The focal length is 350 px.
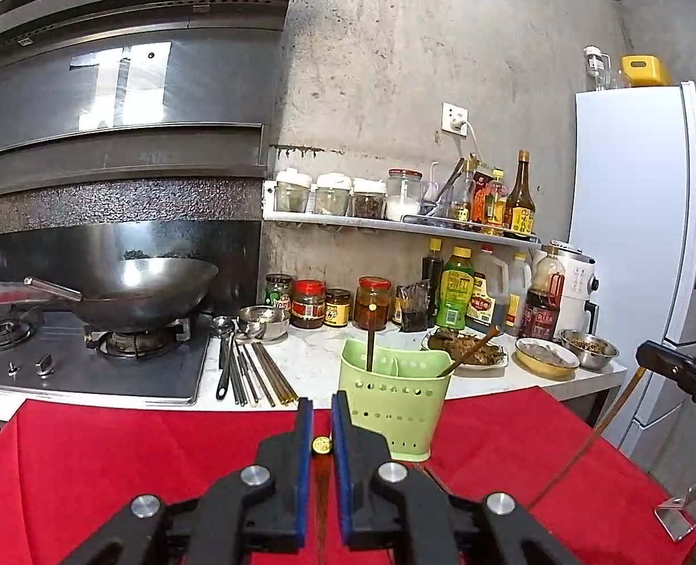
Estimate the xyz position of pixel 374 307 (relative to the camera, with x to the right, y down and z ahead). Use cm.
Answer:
(6.9, 6.4, 90.0)

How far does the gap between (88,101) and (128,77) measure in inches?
4.68

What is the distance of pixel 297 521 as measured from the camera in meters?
0.060

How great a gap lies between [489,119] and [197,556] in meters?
1.180

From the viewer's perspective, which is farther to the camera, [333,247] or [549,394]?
[333,247]

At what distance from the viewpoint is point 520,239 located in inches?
37.01

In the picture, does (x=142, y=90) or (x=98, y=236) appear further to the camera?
(x=98, y=236)

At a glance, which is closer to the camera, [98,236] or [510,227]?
[98,236]

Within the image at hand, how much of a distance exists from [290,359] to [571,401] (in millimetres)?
954

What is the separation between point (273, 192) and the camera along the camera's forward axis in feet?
2.572

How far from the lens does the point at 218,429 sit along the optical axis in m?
0.432

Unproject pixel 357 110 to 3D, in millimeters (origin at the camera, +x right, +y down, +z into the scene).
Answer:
(32, -462, 855)

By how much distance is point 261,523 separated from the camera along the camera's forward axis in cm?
5.9

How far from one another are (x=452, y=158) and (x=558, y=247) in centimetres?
40.0

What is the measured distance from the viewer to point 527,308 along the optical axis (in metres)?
0.932

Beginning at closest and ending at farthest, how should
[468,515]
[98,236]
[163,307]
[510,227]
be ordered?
[468,515] < [163,307] < [98,236] < [510,227]

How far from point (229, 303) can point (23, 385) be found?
0.562 meters

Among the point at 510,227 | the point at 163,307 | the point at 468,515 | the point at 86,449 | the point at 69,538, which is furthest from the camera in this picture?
the point at 510,227

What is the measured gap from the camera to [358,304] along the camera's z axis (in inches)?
36.33

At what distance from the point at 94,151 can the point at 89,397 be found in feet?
1.998

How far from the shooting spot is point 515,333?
0.992 meters

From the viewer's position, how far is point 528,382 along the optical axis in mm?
694

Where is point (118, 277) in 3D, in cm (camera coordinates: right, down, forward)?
(-54.2, -2.7, 70.4)
